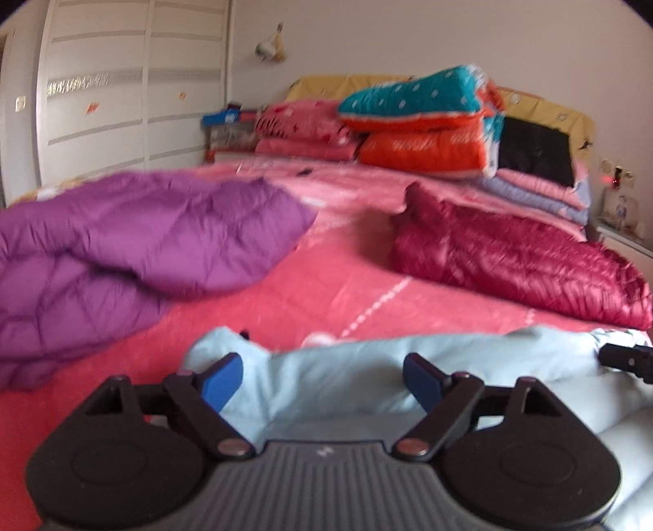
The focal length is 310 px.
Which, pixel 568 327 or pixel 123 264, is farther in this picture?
pixel 568 327

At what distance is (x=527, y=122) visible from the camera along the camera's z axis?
99.8cm

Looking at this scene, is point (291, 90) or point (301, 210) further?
point (291, 90)

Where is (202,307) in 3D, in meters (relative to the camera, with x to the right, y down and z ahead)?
(-0.127, 0.019, 0.301)

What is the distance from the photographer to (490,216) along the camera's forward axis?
1.496 feet

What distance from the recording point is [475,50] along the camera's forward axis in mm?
1145

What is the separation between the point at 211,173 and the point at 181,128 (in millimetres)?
1437

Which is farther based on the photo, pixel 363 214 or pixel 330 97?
pixel 330 97

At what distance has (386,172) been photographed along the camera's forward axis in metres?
1.16

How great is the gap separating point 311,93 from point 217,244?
1.96 metres

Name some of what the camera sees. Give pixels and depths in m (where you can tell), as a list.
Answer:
- white wardrobe [101,90]: 1.315 m
- pale blue padded garment [469,355]

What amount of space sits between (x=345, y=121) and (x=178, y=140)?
1591 mm

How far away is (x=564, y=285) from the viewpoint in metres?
0.32

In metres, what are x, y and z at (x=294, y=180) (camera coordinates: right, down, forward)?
(-0.095, -0.346, 0.919)

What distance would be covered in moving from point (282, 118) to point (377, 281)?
145.5 centimetres

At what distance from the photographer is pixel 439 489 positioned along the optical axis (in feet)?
0.15

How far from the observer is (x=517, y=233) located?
1.314 feet

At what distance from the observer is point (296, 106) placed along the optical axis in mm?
1437
